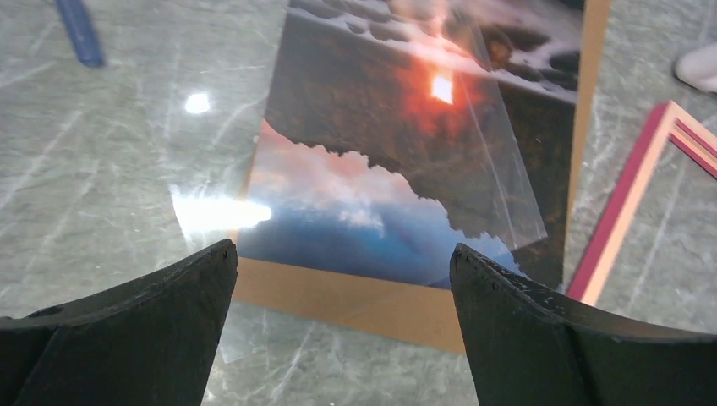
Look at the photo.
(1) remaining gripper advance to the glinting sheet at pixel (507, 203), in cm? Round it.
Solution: around 14cm
